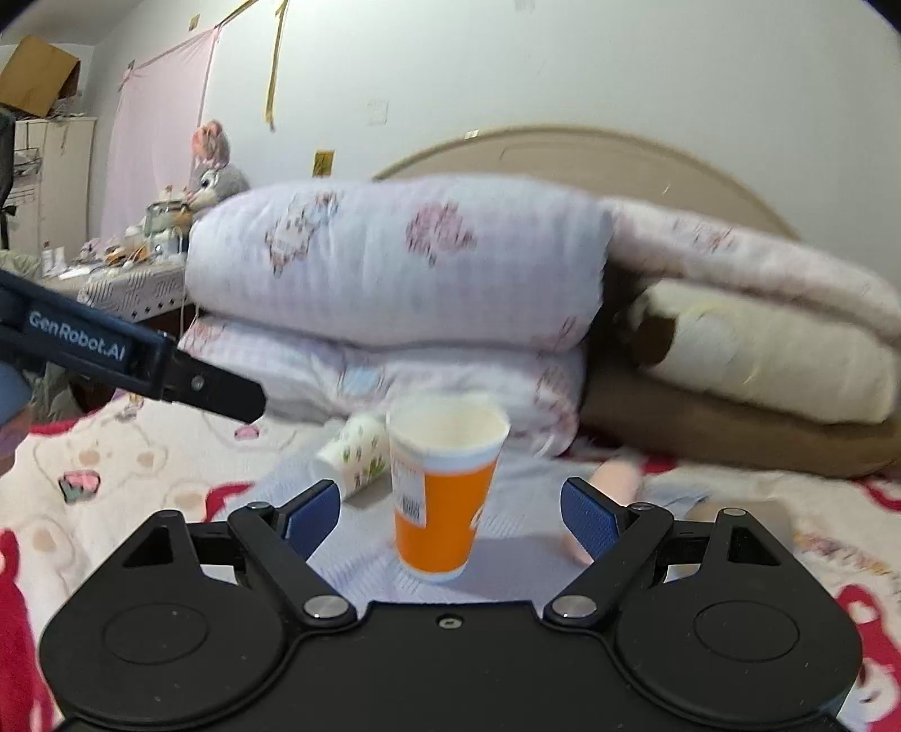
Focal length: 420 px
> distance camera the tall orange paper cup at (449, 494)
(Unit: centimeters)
Looks like 27.3 cm.
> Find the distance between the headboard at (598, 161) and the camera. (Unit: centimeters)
The headboard at (598, 161) sits about 82.4 cm away.
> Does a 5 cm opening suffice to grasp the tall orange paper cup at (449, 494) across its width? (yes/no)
No.
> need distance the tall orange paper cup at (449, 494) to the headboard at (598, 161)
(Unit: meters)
I'd say 0.887 m.
